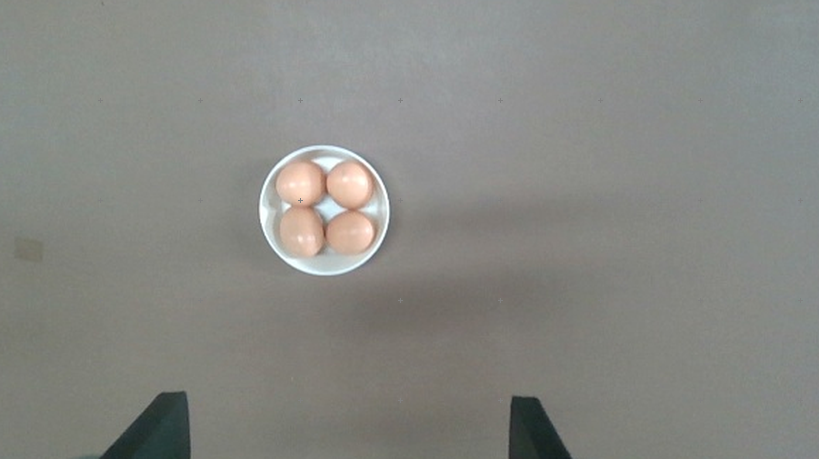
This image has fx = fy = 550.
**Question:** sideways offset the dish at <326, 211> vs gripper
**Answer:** left: 0.048 metres

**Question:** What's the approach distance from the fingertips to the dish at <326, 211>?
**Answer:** 0.366 metres

